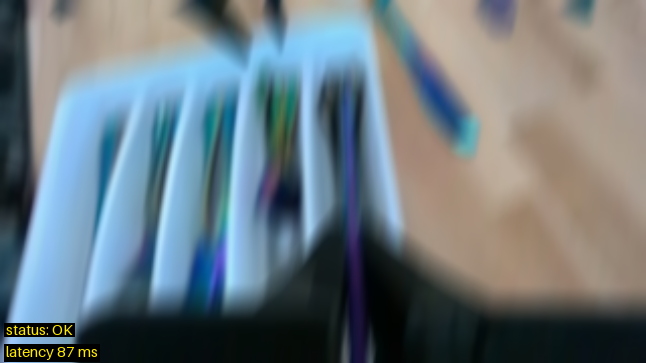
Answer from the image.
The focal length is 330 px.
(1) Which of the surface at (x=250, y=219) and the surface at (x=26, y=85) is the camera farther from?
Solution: The surface at (x=26, y=85).
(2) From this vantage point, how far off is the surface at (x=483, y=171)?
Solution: Around 25.0 centimeters.
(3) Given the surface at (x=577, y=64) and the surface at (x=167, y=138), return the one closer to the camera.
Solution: That's the surface at (x=577, y=64).
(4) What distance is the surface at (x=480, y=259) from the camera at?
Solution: Approximately 23.2 centimeters.
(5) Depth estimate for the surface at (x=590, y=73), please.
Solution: Roughly 25.3 centimeters.
